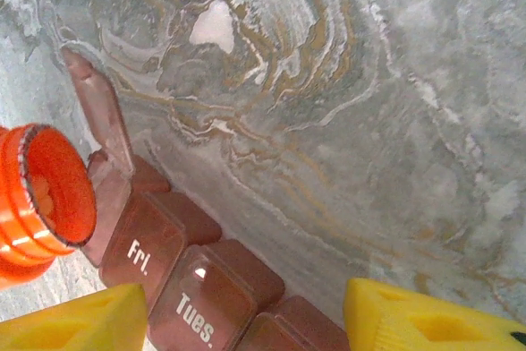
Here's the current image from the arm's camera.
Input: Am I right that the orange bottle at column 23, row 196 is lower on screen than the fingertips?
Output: no
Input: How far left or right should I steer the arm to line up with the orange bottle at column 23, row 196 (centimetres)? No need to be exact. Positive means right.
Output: -6
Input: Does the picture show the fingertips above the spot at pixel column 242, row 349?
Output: yes
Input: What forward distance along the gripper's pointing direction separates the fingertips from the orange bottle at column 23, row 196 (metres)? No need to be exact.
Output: 0.01
